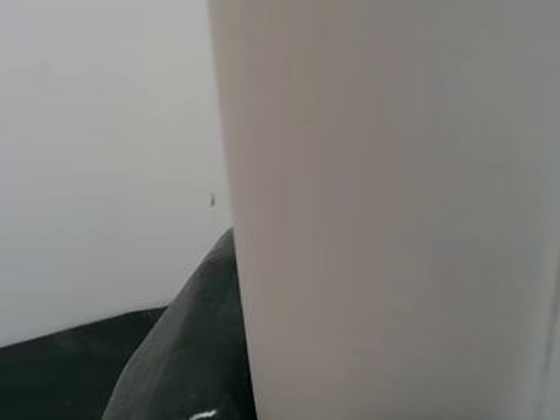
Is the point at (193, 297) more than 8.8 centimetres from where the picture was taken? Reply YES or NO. NO.
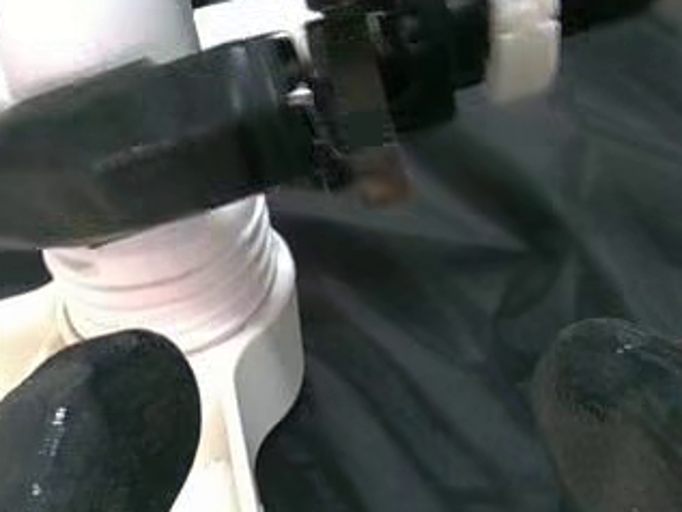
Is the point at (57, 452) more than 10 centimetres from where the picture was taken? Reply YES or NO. NO.
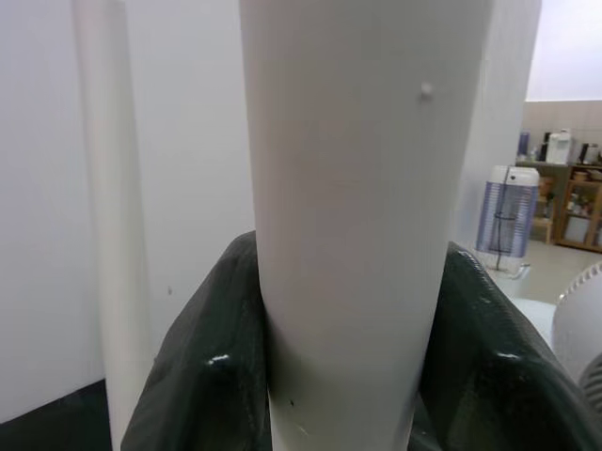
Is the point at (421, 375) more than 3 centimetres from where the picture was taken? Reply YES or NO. YES.
